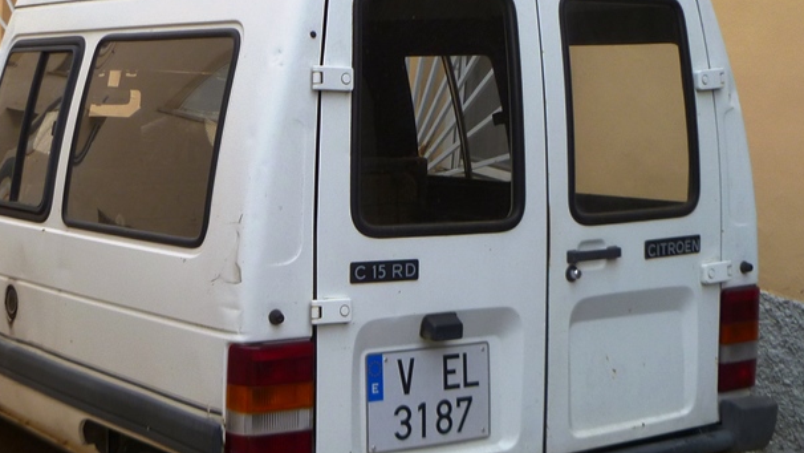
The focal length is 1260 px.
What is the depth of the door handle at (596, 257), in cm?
295.4
